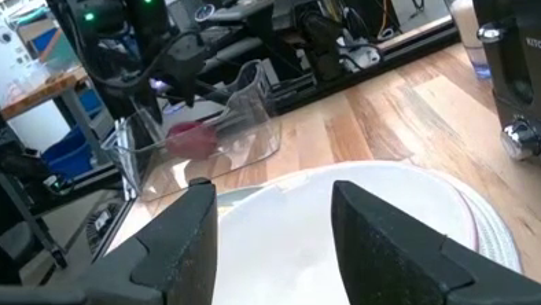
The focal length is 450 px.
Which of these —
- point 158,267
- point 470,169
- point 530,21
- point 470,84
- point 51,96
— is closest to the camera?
point 158,267

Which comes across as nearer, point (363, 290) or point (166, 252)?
point (166, 252)

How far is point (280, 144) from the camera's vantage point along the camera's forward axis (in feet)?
2.257

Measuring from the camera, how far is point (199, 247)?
0.256 ft

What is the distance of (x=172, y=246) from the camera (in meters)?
0.071

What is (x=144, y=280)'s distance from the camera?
6.0cm

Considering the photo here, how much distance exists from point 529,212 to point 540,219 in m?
0.011

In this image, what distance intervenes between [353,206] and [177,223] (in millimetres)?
35

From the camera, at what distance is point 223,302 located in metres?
0.303

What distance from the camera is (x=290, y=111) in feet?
2.672

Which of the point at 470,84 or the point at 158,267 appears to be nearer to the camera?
the point at 158,267

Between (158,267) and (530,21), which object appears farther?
(530,21)

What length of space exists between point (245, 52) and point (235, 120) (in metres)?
0.626

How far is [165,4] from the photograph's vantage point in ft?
2.015

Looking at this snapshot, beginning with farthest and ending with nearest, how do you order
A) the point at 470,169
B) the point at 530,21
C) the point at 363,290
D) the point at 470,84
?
the point at 470,84, the point at 470,169, the point at 530,21, the point at 363,290

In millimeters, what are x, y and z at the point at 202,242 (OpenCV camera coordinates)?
(-12, 16, 81)

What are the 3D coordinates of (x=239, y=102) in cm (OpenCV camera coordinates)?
(-4.7, -7.5, 65.7)

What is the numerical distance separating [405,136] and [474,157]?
105mm

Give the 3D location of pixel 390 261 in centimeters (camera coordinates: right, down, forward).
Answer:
(2.0, 1.8, 7.7)

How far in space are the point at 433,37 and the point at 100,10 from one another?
21.84 inches

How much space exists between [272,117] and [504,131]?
395 millimetres

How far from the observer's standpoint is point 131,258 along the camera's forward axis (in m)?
0.066

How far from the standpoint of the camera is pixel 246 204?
1.101 ft
